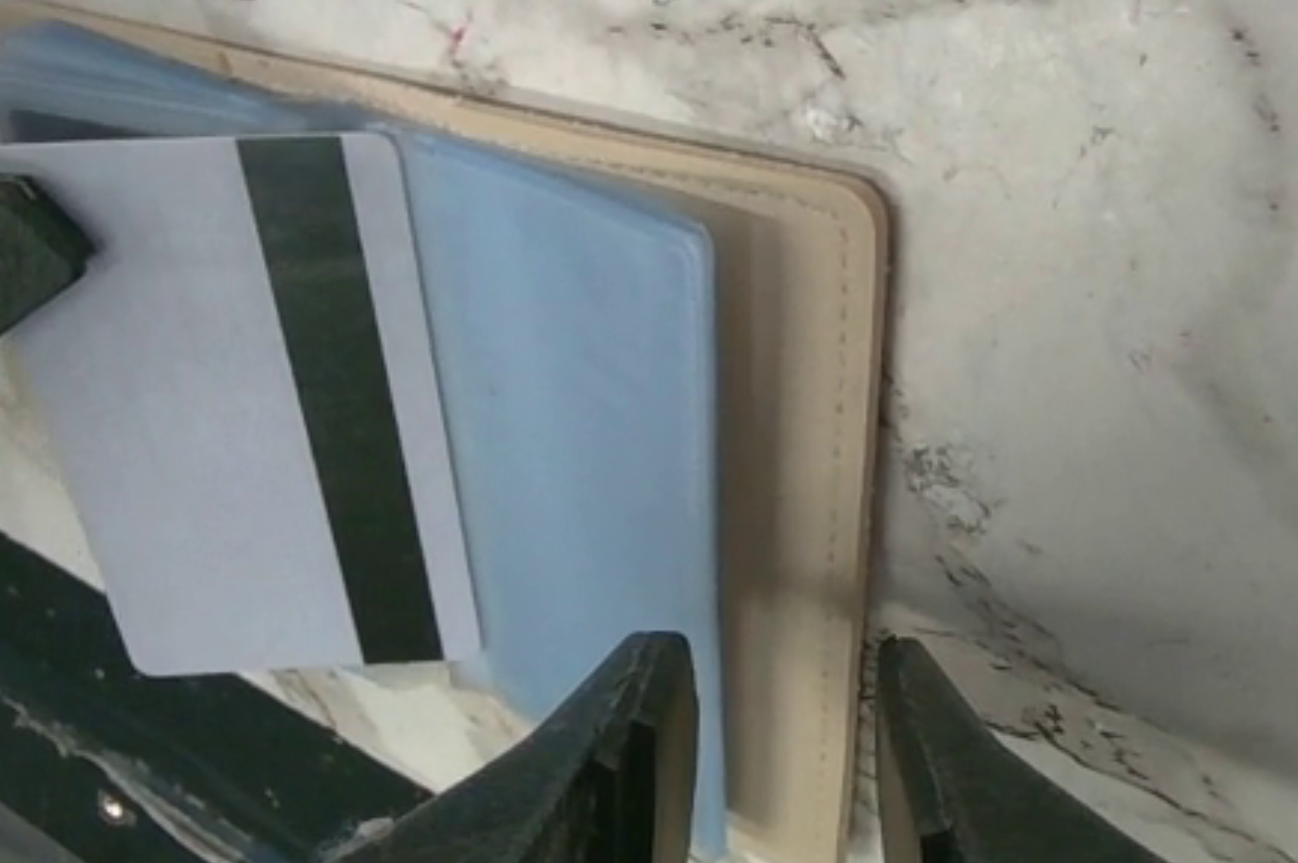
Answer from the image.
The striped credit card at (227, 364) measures 5.5 cm across.
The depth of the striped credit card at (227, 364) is 17.2 cm.
